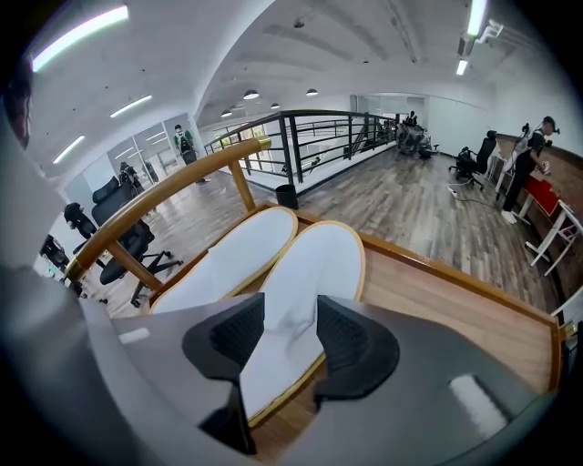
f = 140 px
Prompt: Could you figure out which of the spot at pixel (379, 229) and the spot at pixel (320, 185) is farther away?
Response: The spot at pixel (320, 185) is the more distant one.

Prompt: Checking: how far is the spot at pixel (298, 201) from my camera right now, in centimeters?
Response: Maybe 167 cm.

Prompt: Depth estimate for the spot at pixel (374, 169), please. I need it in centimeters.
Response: I'd say 221 cm.

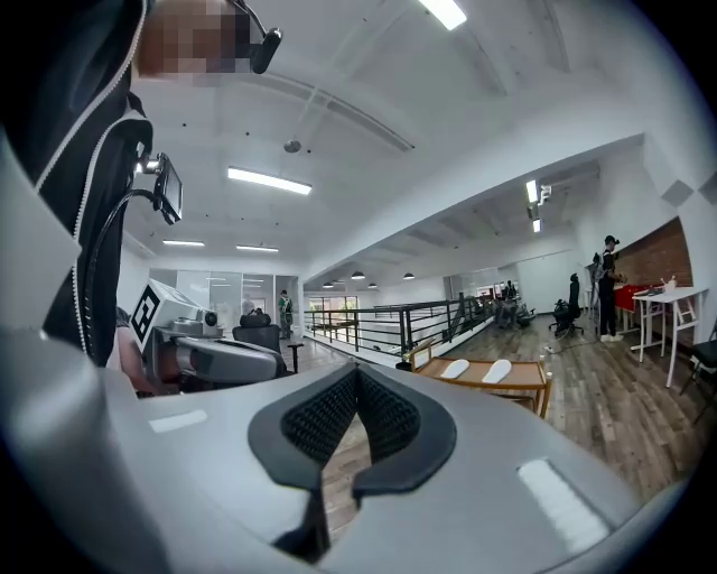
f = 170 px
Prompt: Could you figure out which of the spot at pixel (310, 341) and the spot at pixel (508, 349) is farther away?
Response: The spot at pixel (310, 341) is the more distant one.

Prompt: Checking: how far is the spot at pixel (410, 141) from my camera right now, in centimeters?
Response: Maybe 211 cm.

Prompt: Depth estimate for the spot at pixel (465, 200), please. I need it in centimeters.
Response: I'd say 164 cm.

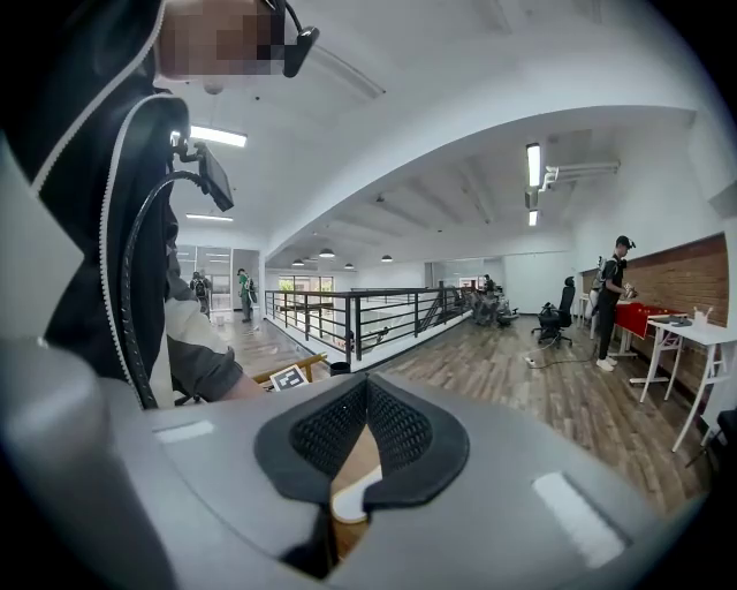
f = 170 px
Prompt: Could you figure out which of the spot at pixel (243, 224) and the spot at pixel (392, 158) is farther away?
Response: The spot at pixel (243, 224) is the more distant one.

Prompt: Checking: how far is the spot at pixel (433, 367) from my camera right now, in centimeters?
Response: Maybe 211 cm.

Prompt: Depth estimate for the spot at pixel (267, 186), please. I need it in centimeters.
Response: I'd say 357 cm.

